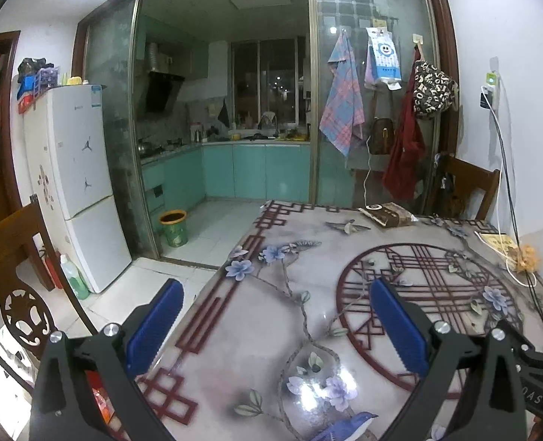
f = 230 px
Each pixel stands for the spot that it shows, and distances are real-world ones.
### how far away is the spot at column 379, row 82 from the spot at column 351, row 384
Use a full sentence.
The Euclidean distance from the spot at column 351, row 384 to the spot at column 379, row 82 measures 1.124 m.

### What's the distance from my viewpoint to the spot at column 198, row 250? Use a full sentence.
By my estimate, the spot at column 198, row 250 is 1.905 m from the camera.

### Depth reading at the spot at column 193, row 373? Use a full sentence.
The camera is separated from the spot at column 193, row 373 by 0.246 m.

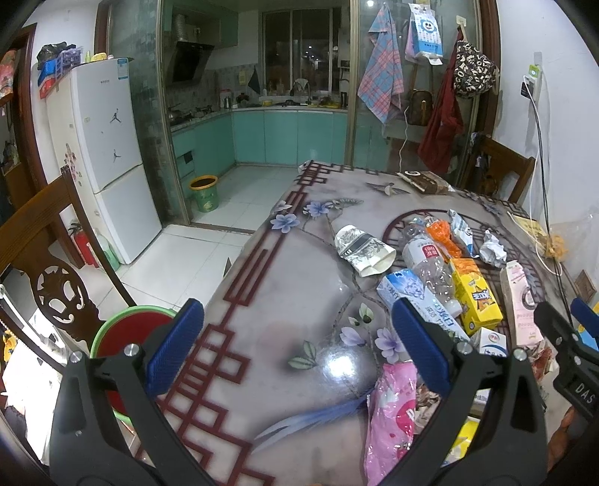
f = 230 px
### how far away is the spot at column 364, row 389 from the spot at column 486, row 239
Use a full sentence.
The Euclidean distance from the spot at column 486, row 239 to the spot at column 364, row 389 measures 0.418 m.

### What's the distance from my viewpoint to the spot at column 269, row 46? Use a full sentence.
By my estimate, the spot at column 269, row 46 is 2.356 m from the camera.

### Depth reading at the spot at column 151, row 125? Use a full sentence.
The camera is separated from the spot at column 151, row 125 by 1.292 m.

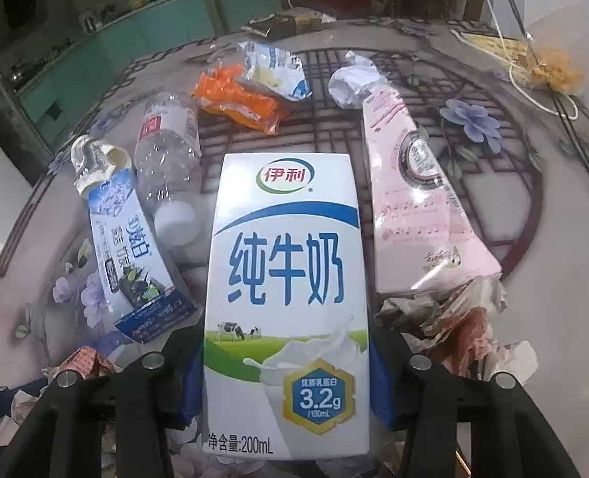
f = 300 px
### how far away is the spot at column 172, row 63 from the spot at column 319, row 71
Use a full sentence.
The Euclidean distance from the spot at column 319, row 71 to the spot at column 172, row 63 measures 0.335 m.

### What's the distance from my viewpoint to the spot at column 367, row 129? Use a full sentence.
By my estimate, the spot at column 367, row 129 is 0.206 m from the camera.

### Depth reading at the spot at column 399, row 150? Use a full sentence.
The camera is separated from the spot at column 399, row 150 by 0.180 m.

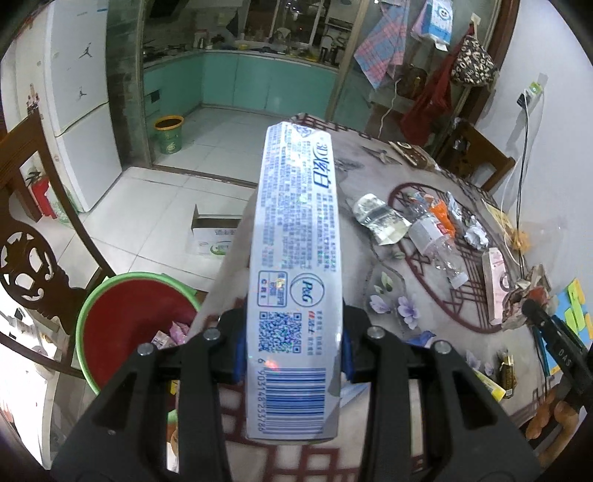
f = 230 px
### how far away is the spot at column 277, row 38 from the spot at column 350, row 181
Use a full sentence.
The Euclidean distance from the spot at column 350, row 181 to the spot at column 277, row 38 measures 2.737 m.

### What's the distance from my viewpoint to the spot at column 232, row 93? Use a full sentence.
By my estimate, the spot at column 232, row 93 is 2.254 m from the camera.

### Depth reading at the spot at column 350, row 181? Use a full sentence.
The camera is separated from the spot at column 350, row 181 by 0.468 m.

